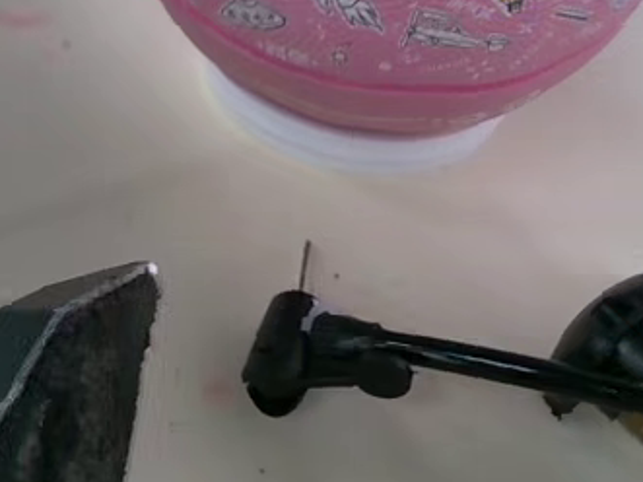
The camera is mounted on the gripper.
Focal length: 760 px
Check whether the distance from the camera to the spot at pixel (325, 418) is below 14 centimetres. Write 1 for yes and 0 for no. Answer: 0
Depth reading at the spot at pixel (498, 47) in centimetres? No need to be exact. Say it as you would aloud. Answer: twenty centimetres
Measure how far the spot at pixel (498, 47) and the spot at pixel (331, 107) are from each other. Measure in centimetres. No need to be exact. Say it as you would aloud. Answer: five centimetres
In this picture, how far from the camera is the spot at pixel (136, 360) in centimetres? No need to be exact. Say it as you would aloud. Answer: ten centimetres
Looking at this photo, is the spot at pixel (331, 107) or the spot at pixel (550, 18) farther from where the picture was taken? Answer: the spot at pixel (331, 107)
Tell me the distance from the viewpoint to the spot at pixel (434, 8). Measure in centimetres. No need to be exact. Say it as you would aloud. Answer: eighteen centimetres
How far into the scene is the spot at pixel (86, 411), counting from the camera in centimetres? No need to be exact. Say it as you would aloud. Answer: eight centimetres
